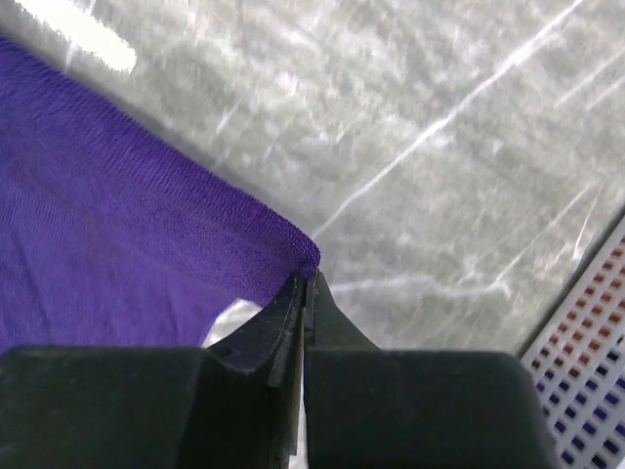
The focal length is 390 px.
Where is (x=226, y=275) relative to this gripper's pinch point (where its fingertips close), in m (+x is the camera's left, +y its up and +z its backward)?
(0.044, -0.004, -0.054)

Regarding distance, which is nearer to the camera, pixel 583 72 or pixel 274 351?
pixel 274 351

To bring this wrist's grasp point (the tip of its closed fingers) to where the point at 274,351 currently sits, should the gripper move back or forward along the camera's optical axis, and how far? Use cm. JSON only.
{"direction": "back", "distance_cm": 7.3}

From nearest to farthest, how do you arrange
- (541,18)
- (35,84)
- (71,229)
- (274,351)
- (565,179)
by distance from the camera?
(274,351) < (35,84) < (71,229) < (541,18) < (565,179)

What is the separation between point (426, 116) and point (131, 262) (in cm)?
17.2

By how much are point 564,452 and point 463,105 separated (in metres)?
0.21

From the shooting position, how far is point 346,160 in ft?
0.67

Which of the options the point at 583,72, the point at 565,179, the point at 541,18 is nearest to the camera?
the point at 541,18

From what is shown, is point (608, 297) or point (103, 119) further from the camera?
point (608, 297)

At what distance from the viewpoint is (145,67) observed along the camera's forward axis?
0.16m

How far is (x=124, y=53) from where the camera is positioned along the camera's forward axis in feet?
0.52

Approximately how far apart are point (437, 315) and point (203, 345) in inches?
5.89

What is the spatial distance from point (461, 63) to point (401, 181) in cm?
7.0

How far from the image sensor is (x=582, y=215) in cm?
27.1

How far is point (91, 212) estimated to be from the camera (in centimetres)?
17.8

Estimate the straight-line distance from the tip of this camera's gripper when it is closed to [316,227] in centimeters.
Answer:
6.3

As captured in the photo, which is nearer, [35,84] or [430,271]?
[35,84]

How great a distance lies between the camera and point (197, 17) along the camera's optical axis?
0.532ft

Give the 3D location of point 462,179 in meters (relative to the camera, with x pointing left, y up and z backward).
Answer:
(-0.085, 0.032, -0.229)

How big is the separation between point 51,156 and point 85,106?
29mm

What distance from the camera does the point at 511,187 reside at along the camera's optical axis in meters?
0.24

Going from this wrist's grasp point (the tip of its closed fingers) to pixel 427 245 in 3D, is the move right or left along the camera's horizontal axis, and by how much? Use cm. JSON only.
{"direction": "right", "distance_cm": 7.1}

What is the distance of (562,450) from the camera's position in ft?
0.72

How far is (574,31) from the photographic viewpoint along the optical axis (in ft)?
0.73

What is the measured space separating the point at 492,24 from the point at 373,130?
0.09m

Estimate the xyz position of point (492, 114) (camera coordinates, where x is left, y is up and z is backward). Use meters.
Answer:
(-0.100, 0.068, -0.222)

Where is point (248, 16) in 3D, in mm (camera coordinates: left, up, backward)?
(32, 95, -168)
